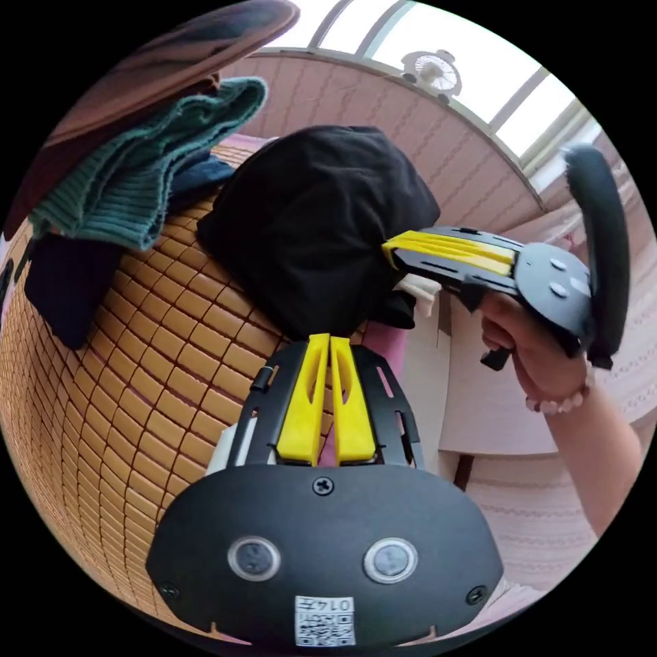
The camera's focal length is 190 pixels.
**Question:** How far does the surface at (206, 241) lie from the point of view of this shot (cm)? Answer in a sentence.
**Answer:** By my estimate, the surface at (206, 241) is 28.1 centimetres from the camera.

**Question:** Now find how far the surface at (206, 241) is from the surface at (200, 227). [cm] Answer in a sentence.
**Answer:** The actual distance between the surface at (200, 227) and the surface at (206, 241) is close to 3.9 centimetres.

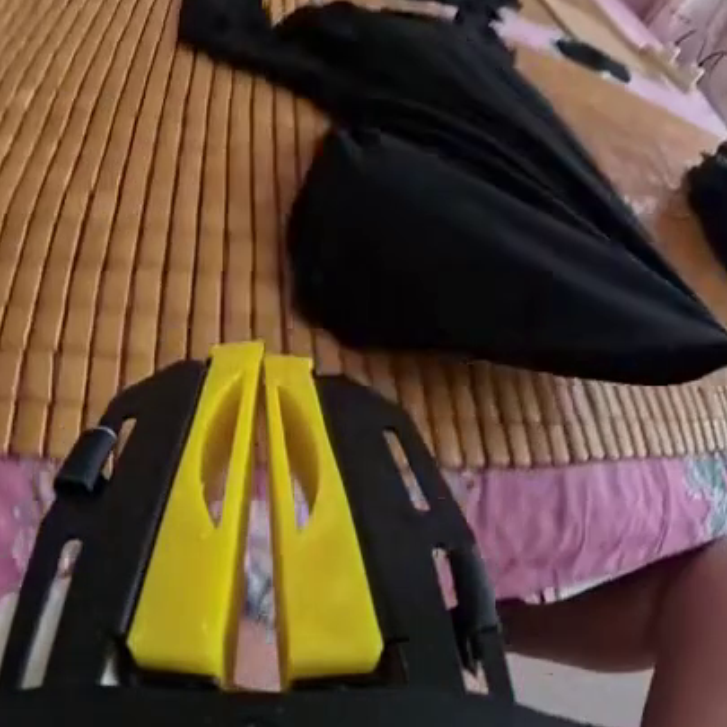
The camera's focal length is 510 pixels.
**Question:** How far does the surface at (699, 397) lie from the point of view of this shot (cm)? Answer in a sentence.
**Answer:** By my estimate, the surface at (699, 397) is 66.0 centimetres from the camera.

**Question:** Now find how far the surface at (273, 24) is from the surface at (643, 47). [cm] Answer in a sentence.
**Answer:** The actual distance between the surface at (643, 47) and the surface at (273, 24) is close to 146.6 centimetres.

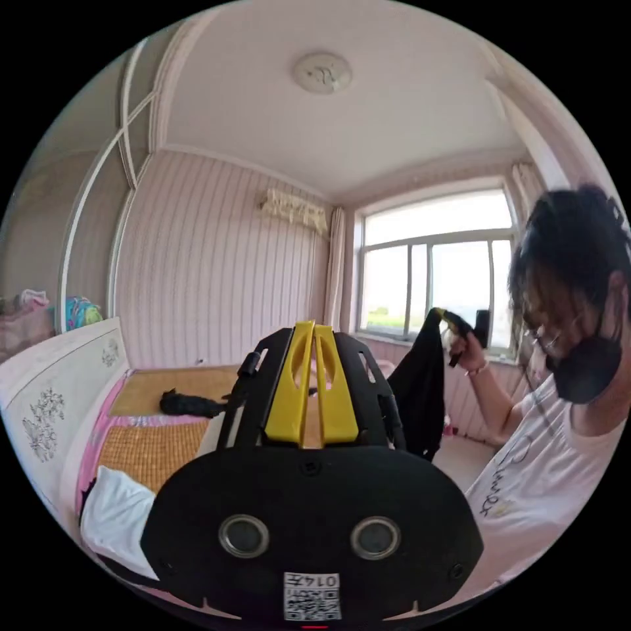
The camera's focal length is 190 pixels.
**Question:** How far does the surface at (461, 384) lie from the point of view of this shot (cm)? Answer in a sentence.
**Answer:** By my estimate, the surface at (461, 384) is 168.4 centimetres from the camera.

**Question:** Now find how far the surface at (332, 296) is from the surface at (267, 284). [cm] Answer in a sentence.
**Answer:** The actual distance between the surface at (267, 284) and the surface at (332, 296) is close to 110.7 centimetres.

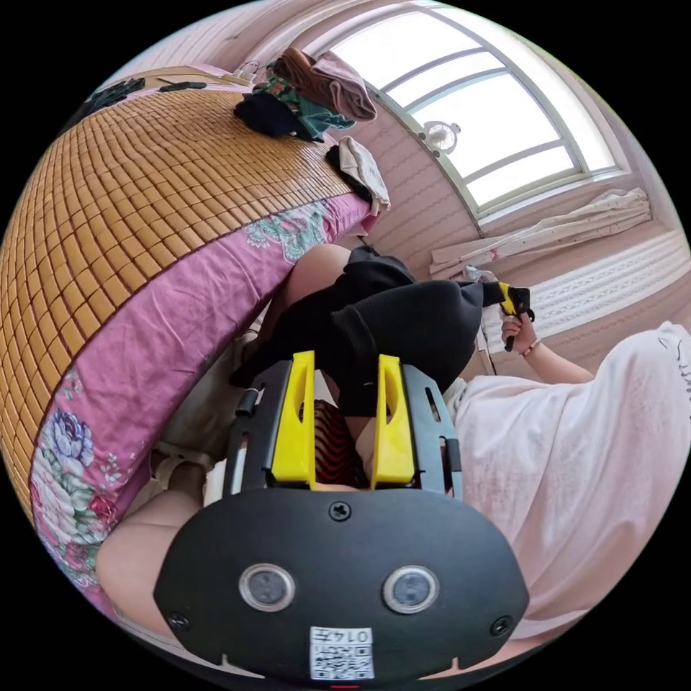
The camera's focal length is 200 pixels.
**Question:** How far does the surface at (255, 188) lie from the point of view of this shot (cm)? Answer in a sentence.
**Answer:** By my estimate, the surface at (255, 188) is 33.0 centimetres from the camera.

**Question:** Now find how far the surface at (271, 288) is from the surface at (252, 312). [cm] Answer in a sentence.
**Answer:** The actual distance between the surface at (252, 312) and the surface at (271, 288) is close to 6.5 centimetres.

